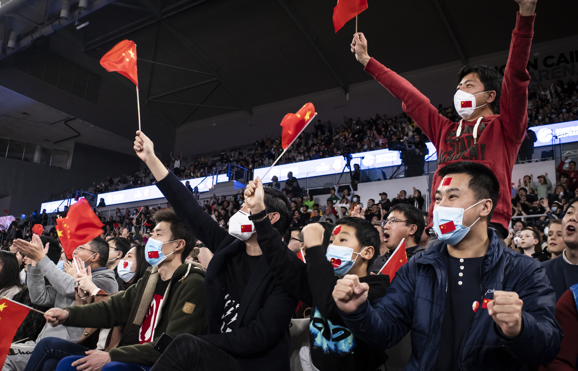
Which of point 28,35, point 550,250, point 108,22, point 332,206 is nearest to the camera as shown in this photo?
point 550,250

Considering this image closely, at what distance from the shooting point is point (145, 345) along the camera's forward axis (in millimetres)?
2350

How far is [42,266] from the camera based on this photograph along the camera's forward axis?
121 inches

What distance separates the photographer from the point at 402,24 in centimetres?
1613

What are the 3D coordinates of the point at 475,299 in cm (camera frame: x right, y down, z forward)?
(65, 40, 173)

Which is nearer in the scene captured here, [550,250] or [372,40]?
[550,250]

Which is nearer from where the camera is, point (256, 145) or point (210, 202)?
point (210, 202)

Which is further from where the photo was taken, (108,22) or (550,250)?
(108,22)

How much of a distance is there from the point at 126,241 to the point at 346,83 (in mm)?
16132

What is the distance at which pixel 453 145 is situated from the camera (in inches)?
95.3

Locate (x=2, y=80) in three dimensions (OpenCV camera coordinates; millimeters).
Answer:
(-10692, -3933, 17801)

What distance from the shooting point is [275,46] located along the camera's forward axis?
17.9m

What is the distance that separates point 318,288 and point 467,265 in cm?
56

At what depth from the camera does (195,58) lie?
19.3 metres

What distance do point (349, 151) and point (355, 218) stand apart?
12.1m

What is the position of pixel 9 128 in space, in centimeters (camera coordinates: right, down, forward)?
(-1278, -261, 2175)

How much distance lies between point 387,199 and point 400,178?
73 centimetres

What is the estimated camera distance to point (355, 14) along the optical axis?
11.8ft

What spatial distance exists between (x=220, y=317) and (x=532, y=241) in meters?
3.18

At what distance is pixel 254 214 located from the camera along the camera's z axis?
2.10 metres

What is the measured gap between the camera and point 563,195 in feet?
28.3

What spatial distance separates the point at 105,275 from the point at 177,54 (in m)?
17.0

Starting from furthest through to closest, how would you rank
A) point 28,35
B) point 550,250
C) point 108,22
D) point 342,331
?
1. point 108,22
2. point 28,35
3. point 550,250
4. point 342,331
